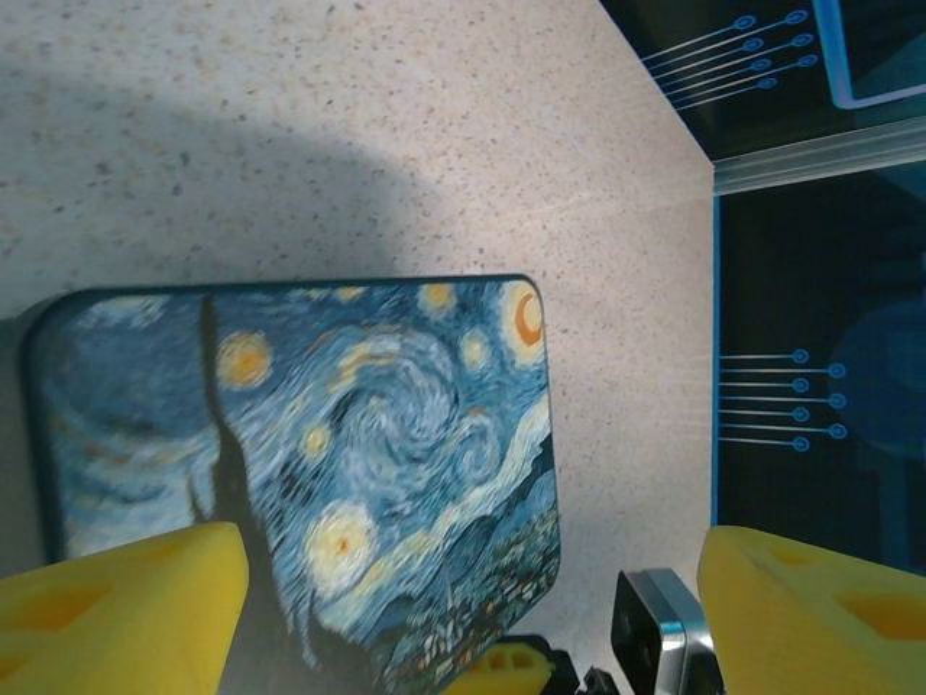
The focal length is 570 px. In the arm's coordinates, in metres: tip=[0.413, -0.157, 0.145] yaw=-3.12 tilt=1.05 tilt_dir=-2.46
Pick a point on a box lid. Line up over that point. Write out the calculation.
Box lid: pixel (304, 435)
Going straight down, the gripper lands at: (266, 511)
Gap right in the picture: about 0.010 m
Gap up in the picture: about 0.017 m
Picture right, in the arm's axes = (cos(yaw), sin(yaw)) = (cos(-3.12), sin(-3.12)) = (-1.000, -0.022)
Picture up, in the arm's axes = (-sin(yaw), cos(yaw)) = (0.022, -1.000)
Move = gap right * picture right + gap up * picture up = 0.010 * (-1.000, -0.022) + 0.017 * (0.022, -1.000) = (-0.010, -0.017) m
New position = tip + move = (0.413, -0.157) + (-0.010, -0.017) = (0.403, -0.174) m
Length of the move = sqrt((-0.010)^2 + (-0.017)^2) = 0.01972 m
Lined up already (within 0.02 m)? 0.01972 < 0.02, so yes
